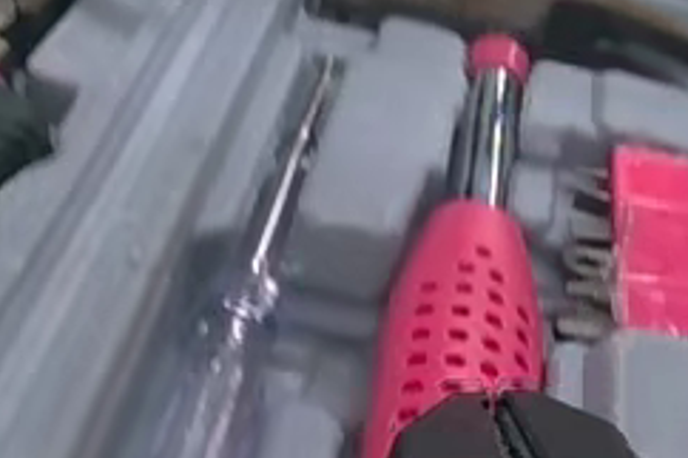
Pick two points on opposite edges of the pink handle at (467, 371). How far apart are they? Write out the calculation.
Physical size ≈ 2.1 cm
Opposite edges: (379, 356), (541, 385)
Apparent size = √((541 − 379)² + (385 − 356)²) = 165 px
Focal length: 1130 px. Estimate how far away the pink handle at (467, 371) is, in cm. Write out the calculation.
Depth = focal length × physical size ÷ apparent size = 1130 × 2.1 ÷ 165 = 14.4 cm
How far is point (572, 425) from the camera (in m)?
0.082
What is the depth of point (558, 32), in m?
0.212
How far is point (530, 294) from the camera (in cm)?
15.5
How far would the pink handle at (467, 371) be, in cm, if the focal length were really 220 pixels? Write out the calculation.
Depth = focal length × physical size ÷ apparent size = 220 × 2.1 ÷ 165 = 2.8 cm
